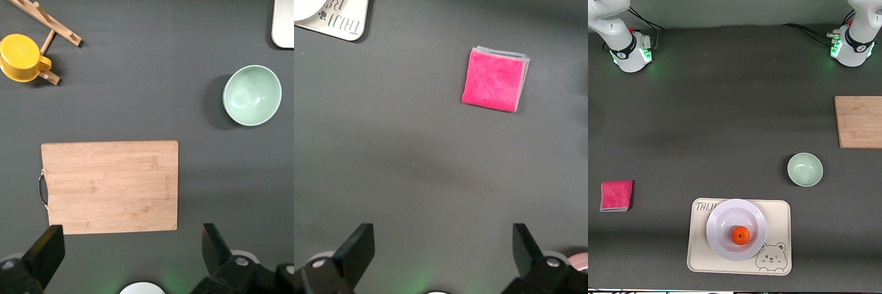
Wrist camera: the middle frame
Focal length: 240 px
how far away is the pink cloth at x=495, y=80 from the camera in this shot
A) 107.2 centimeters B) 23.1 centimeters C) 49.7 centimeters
C
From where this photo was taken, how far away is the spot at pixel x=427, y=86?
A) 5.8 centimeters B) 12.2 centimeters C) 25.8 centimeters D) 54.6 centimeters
D
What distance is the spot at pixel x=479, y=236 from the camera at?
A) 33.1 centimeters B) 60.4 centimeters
B
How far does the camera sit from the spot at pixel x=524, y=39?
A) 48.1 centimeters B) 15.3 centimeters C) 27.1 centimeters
A
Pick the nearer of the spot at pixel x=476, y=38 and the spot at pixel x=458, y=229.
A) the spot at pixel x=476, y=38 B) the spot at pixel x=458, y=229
A
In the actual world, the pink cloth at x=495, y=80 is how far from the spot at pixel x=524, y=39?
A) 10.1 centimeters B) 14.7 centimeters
A
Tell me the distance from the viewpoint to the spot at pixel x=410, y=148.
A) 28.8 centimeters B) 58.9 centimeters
B
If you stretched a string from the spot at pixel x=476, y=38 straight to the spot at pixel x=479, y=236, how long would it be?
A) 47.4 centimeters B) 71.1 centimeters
A
